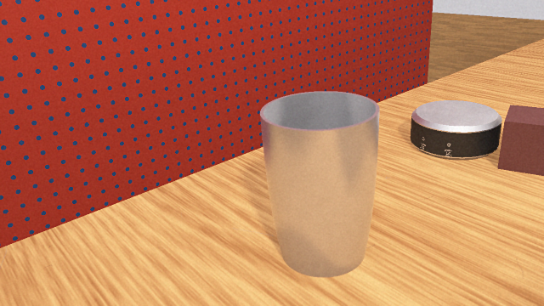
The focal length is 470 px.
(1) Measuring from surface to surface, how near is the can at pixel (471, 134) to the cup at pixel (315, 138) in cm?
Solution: 14.9
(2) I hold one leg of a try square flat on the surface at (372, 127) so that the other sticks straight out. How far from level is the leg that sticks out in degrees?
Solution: 1
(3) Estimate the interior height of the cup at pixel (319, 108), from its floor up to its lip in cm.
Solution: 10.1
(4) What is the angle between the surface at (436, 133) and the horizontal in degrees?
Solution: 89
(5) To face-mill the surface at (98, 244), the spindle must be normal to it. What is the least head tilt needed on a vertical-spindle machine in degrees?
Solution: 0
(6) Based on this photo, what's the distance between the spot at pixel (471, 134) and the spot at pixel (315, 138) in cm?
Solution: 23.7
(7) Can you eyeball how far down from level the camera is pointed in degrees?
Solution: 24
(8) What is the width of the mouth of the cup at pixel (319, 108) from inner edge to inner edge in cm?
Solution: 6.9
